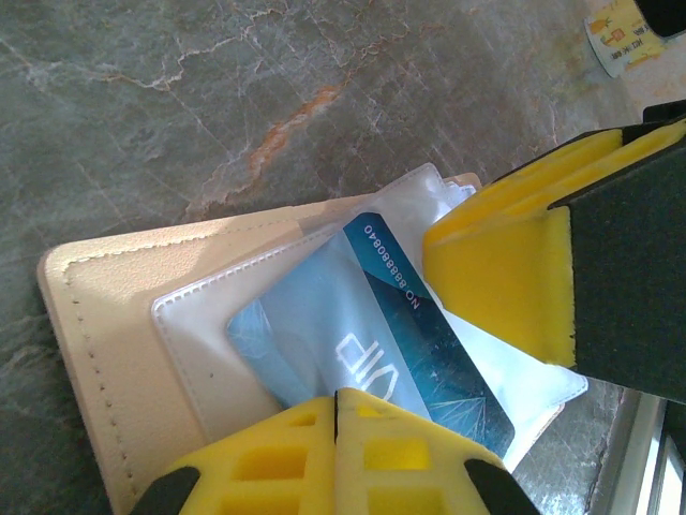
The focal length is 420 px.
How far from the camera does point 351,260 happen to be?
11.1 centimetres

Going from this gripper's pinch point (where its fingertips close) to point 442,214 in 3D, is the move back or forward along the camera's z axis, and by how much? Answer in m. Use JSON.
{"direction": "forward", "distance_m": 0.047}

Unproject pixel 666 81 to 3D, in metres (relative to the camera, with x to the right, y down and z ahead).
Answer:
(0.408, -0.220, 0.519)

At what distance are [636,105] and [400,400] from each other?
0.590 meters

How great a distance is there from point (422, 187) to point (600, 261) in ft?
0.228

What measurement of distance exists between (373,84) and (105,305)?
0.416 ft

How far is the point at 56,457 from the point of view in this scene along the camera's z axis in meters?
0.070

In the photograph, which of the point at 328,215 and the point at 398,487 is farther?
the point at 328,215

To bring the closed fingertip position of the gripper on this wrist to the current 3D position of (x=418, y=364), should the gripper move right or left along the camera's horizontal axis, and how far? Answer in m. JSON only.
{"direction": "right", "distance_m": 0.020}

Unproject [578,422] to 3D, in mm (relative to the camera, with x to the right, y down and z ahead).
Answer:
(109, 74, 189)

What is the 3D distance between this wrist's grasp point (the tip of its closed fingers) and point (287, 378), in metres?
0.015

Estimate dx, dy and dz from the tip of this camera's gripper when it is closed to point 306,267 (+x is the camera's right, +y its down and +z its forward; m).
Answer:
(-0.009, -0.032, 0.011)

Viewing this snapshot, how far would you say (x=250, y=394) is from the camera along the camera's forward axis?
9.0 cm

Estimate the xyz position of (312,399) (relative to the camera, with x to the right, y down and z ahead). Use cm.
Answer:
(-0.5, 2.9, 8.7)

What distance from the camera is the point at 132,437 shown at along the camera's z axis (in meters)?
0.077

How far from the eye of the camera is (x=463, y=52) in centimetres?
22.6

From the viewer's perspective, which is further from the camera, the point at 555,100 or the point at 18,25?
the point at 555,100

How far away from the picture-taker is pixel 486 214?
0.113 metres

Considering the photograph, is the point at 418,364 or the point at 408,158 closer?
the point at 418,364

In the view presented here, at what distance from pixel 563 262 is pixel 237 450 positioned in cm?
7.0

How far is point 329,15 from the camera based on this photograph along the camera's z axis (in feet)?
0.516

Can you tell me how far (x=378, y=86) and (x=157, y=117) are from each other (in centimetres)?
9.4

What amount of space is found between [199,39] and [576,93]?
0.344 m

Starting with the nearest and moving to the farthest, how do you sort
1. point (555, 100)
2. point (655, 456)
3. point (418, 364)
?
point (418, 364), point (655, 456), point (555, 100)

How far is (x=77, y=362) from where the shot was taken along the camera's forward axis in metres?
0.074

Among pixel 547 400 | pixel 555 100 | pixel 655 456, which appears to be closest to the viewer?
pixel 547 400

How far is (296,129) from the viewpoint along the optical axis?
129 millimetres
